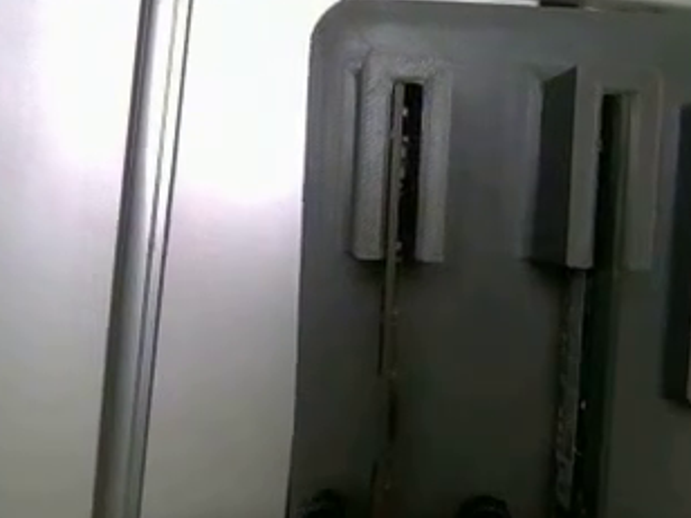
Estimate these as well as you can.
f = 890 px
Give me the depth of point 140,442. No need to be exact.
~18 cm

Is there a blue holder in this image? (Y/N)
N

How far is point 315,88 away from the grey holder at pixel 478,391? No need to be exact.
~7 cm

